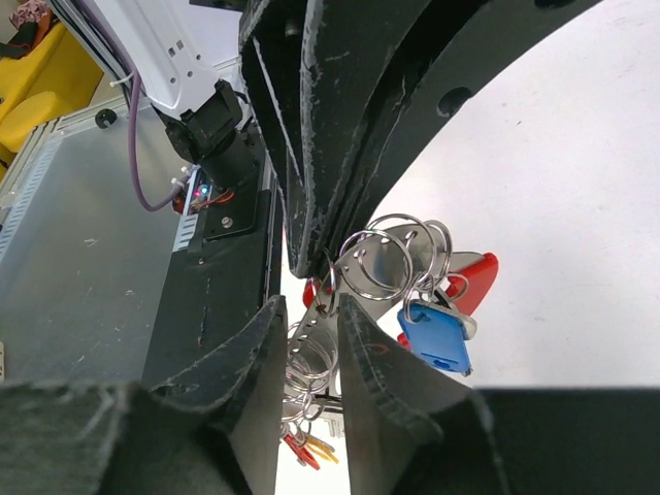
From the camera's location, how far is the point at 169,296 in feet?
1.664

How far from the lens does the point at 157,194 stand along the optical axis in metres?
0.635

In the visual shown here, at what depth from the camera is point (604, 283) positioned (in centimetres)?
35.8

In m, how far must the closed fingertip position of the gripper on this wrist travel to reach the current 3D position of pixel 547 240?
0.315

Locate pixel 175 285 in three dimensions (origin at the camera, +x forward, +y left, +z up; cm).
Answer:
(51.4, 18.0, -4.4)

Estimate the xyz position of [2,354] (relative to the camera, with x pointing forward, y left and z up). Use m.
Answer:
(0.546, 0.416, -0.136)

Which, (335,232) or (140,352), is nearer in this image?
(335,232)

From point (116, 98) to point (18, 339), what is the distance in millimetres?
504

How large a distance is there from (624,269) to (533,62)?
29.1 centimetres

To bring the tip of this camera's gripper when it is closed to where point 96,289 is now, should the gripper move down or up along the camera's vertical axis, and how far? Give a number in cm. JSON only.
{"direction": "down", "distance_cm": 3.5}

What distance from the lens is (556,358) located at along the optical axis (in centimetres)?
33.8

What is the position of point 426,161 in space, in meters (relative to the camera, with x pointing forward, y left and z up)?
(0.496, -0.106, 0.095)

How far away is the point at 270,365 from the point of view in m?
0.096

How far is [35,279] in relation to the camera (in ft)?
2.023

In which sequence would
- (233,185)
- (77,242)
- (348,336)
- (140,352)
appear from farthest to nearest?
(77,242)
(233,185)
(140,352)
(348,336)

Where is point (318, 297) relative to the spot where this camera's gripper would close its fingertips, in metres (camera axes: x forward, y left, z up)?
(0.006, -0.002, 0.002)

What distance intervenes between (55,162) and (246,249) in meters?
0.533

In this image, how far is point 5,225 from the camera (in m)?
0.732

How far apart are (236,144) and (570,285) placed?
394 mm

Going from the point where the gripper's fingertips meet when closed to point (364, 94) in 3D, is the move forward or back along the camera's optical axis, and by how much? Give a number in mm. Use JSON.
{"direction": "back", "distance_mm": 47}

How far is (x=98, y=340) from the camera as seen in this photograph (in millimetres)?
507

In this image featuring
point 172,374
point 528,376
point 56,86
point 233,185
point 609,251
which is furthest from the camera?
point 56,86

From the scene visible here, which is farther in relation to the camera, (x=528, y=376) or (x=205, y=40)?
(x=205, y=40)

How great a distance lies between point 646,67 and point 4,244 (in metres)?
0.903

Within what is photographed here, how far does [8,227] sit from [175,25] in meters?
0.523

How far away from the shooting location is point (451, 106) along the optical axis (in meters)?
0.111

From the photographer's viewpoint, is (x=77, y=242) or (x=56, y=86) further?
(x=56, y=86)
